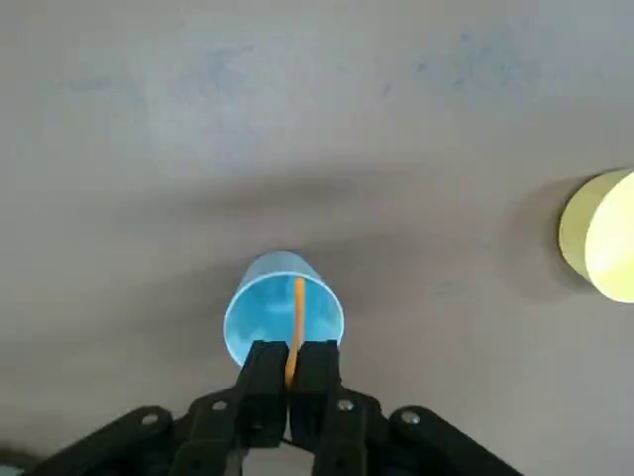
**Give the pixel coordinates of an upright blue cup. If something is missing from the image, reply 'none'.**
x=284, y=308

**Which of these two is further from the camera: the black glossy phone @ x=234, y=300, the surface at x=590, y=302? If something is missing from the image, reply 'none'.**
none

